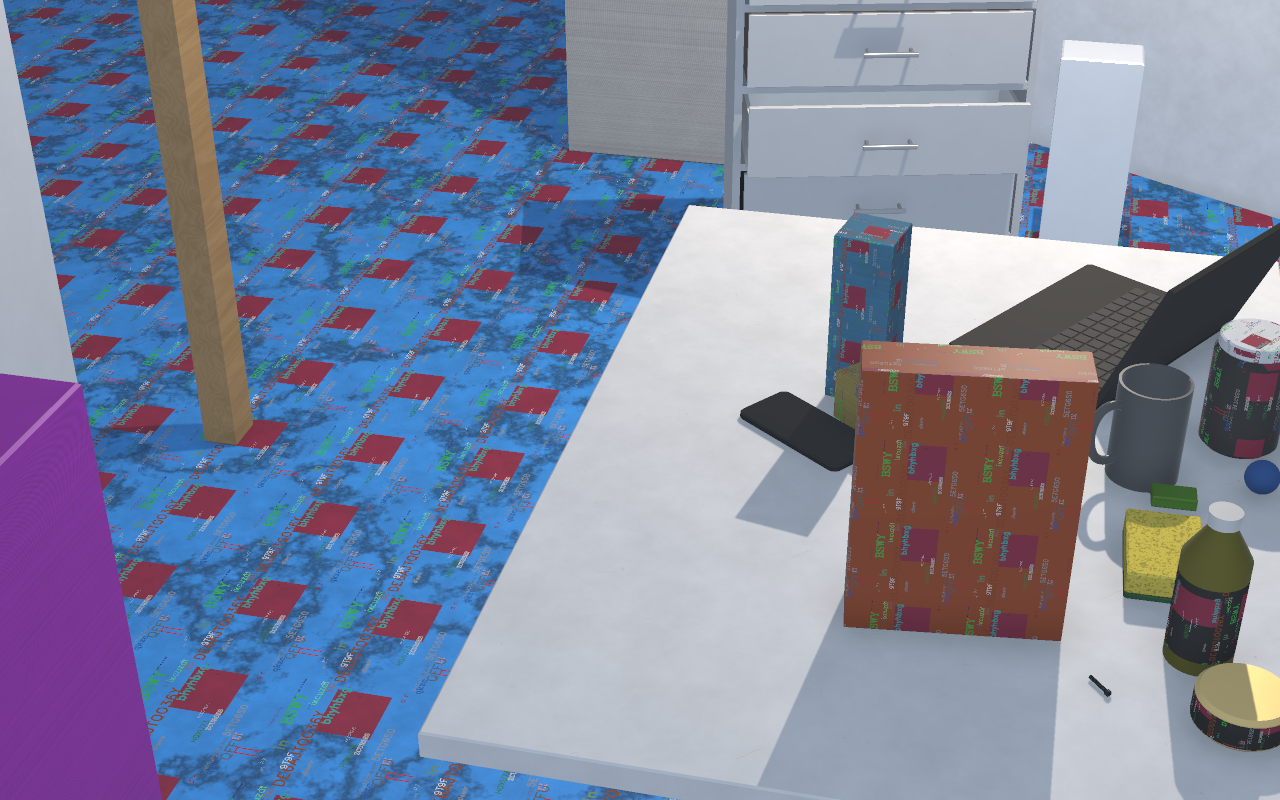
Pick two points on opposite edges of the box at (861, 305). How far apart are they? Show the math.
Actual size ~ 8.6 cm
Endpoints: (830, 303), (905, 309)
Apparent size = sqrt((905 - 830)**2 + (309 - 303)**2) = 75 px
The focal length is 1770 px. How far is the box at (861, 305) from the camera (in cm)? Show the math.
Distance from the camera = focal length * actual size / apparent size = 1770 * 8.6 / 75 = 203.0 cm
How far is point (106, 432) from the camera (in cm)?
339.4
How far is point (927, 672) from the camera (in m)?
1.61
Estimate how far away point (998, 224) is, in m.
3.68
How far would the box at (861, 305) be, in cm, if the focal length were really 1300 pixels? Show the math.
Distance from the camera = focal length * actual size / apparent size = 1300 * 8.6 / 75 = 149.1 cm
